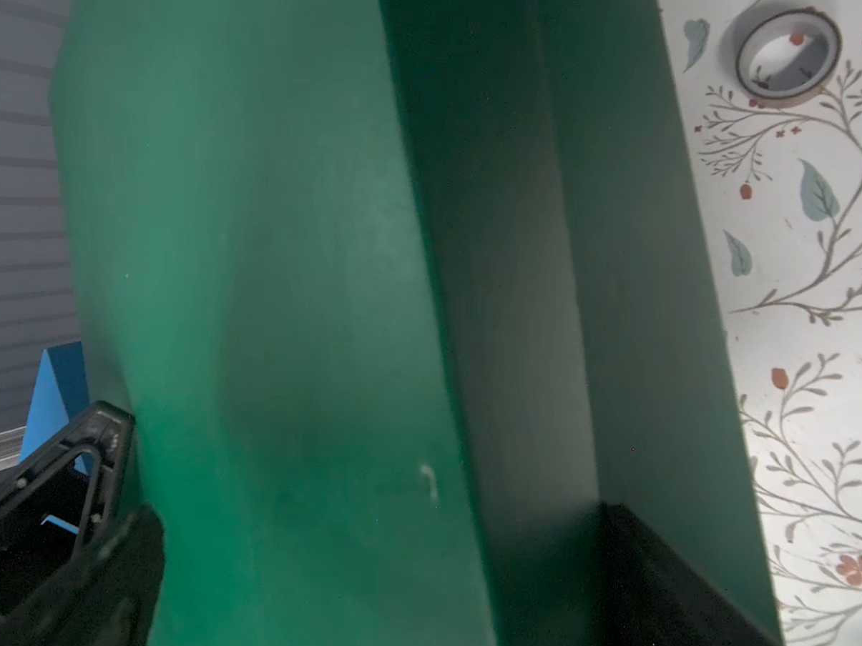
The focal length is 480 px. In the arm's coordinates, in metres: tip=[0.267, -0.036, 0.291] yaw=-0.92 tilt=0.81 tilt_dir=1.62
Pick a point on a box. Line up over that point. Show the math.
Box: at (280, 211)
Where the gripper would land: (675, 332)
Error right in the image: about -0.012 m
Error up in the image: about 0.060 m
Image right, in the arm's axes = (cos(yaw), sin(yaw)) = (cos(-0.92), sin(-0.92)) = (0.606, -0.796)
Image up, in the arm's axes = (-sin(yaw), cos(yaw)) = (0.796, 0.606)
Move = error right * image right + error up * image up = -0.012 * (0.606, -0.796) + 0.060 * (0.796, 0.606) = (0.040, 0.046) m
Goal = tip + move = (0.267, -0.036) + (0.040, 0.046) = (0.307, 0.010) m
Length of the move = sqrt(0.040^2 + 0.046^2) = 0.061 m
Lined up before moving (within 0.02 m)? 0.061 >= 0.02, so no
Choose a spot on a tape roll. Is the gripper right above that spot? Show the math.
Tape roll: at (785, 54)
Where the gripper would land: (675, 332)
Error right in the image: about 0.049 m
Error up in the image: about 0.152 m
Image right, in the arm's axes = (cos(yaw), sin(yaw)) = (cos(-0.92), sin(-0.92)) = (0.606, -0.796)
Image up, in the arm's axes = (-sin(yaw), cos(yaw)) = (0.796, 0.606)
Move = error right * image right + error up * image up = 0.049 * (0.606, -0.796) + 0.152 * (0.796, 0.606) = (0.151, 0.053) m
Goal = tip + move = (0.267, -0.036) + (0.151, 0.053) = (0.418, 0.017) m
Length of the move = sqrt(0.151^2 + 0.053^2) = 0.160 m
Lined up (within 0.02 m)? 0.160 >= 0.02, so no
